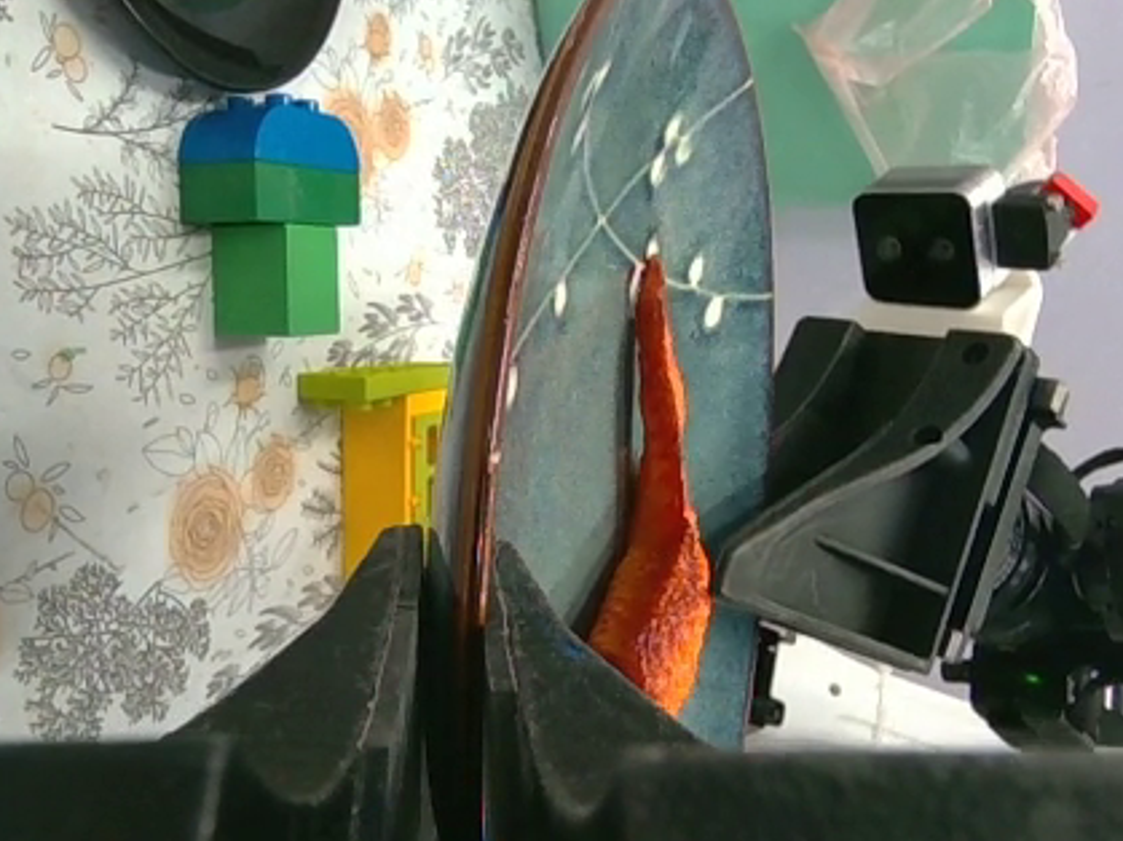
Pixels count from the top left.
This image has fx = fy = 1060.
Prompt: If a hand at the photo's centre retreats from the blue-and-green block at x=274, y=271, does it go right or left?
Response: Right

Prompt: Panning which way, right or left, would be a mistake if you want the blue-and-green block at x=274, y=271 centred in the shot?
Response: Right

